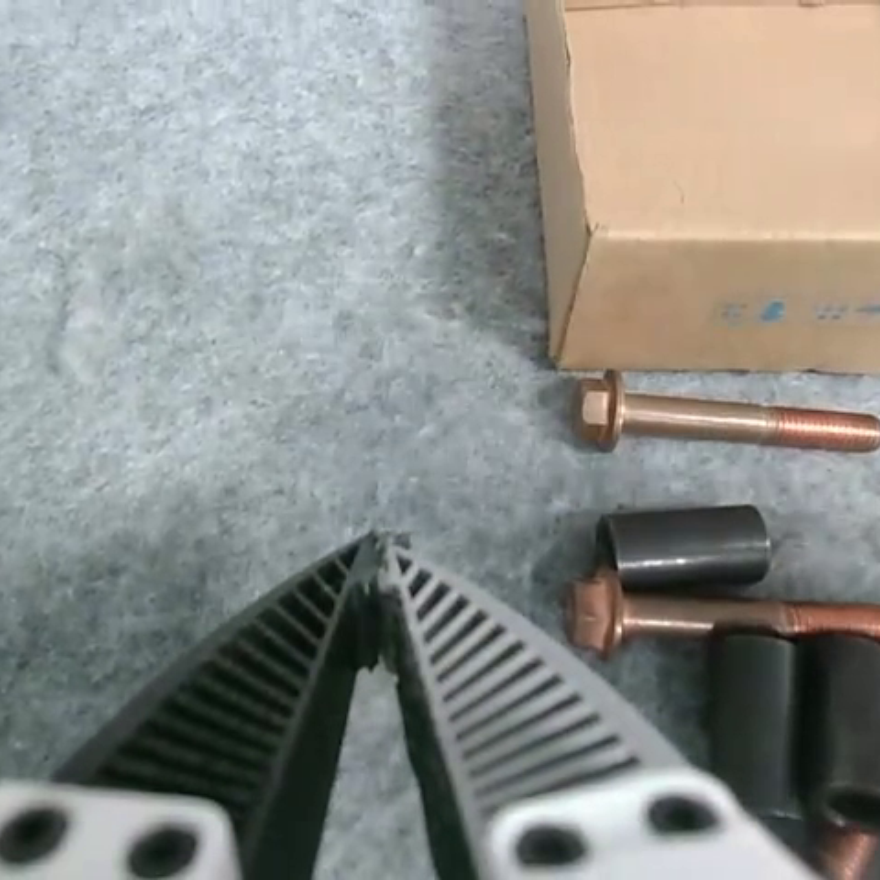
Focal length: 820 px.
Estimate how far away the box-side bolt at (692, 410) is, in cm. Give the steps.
True span ≈ 7.1 cm
Edge pixels: (578, 410), (866, 412)
Apparent span = √((866 − 578)² + (412 − 410)²) = 288 px
Distance = focal length × true span ÷ apparent span = 820 × 7.1 ÷ 288 = 20.2 cm
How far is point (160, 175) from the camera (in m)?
0.250
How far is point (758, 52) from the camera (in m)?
0.267
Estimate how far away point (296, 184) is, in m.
0.248
